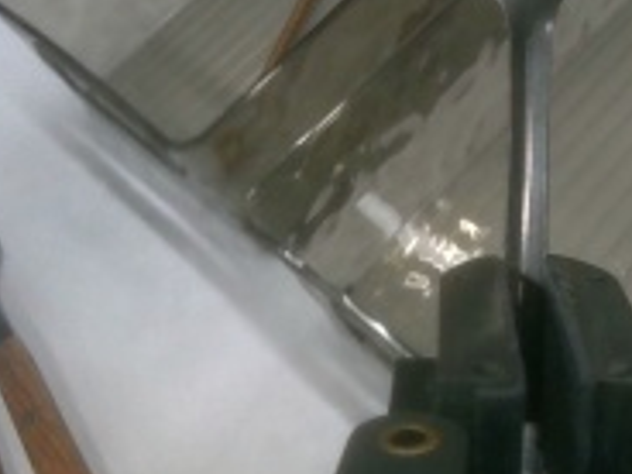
[request] Which is farther from the spot the photo was taken from, the point at (619, 451) or the fork near (15, 369)?
[reply] the fork near (15, 369)
[request] Which is farther from the spot the photo was taken from, the point at (204, 310) or the point at (269, 118)?
[reply] the point at (204, 310)
[request] What distance separates the point at (128, 286) from the camera?
[reply] 32.2 cm
